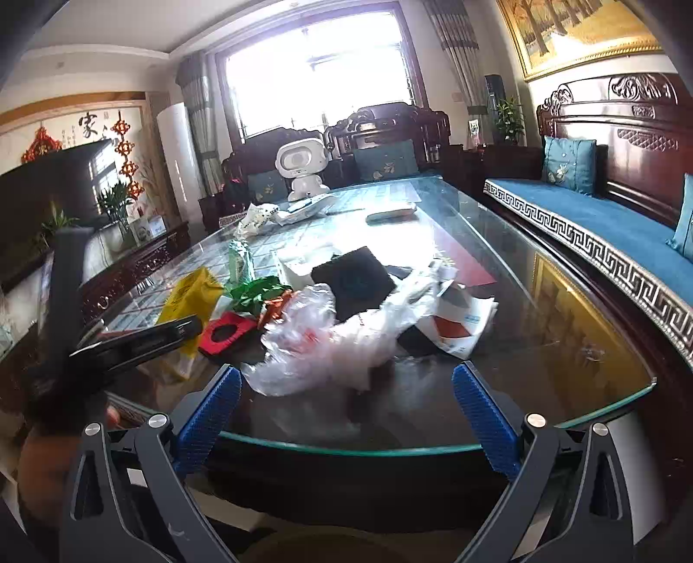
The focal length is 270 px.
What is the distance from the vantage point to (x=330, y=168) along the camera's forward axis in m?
2.00

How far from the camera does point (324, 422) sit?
0.560ft

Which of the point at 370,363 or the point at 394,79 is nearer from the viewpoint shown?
the point at 370,363

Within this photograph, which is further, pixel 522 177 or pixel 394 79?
pixel 394 79

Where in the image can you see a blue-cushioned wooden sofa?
[606,216]

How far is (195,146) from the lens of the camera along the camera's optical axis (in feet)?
7.00

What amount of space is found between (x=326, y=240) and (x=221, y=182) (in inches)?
95.52

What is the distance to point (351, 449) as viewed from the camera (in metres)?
0.15

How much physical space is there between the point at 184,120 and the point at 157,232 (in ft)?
4.02

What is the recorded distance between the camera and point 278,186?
2194mm

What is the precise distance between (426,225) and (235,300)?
385mm

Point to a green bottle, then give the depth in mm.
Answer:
[240,259], 368 mm

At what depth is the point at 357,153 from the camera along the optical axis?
2059mm

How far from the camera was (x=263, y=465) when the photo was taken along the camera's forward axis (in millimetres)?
157

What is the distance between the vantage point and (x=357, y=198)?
3.053 ft

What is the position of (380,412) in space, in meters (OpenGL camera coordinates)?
(0.023, -0.084, -0.169)

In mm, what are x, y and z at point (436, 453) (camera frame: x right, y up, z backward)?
(55, -98, -133)

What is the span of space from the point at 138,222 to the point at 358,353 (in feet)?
8.23

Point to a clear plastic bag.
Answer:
(329, 341)

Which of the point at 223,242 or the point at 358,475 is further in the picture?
the point at 223,242
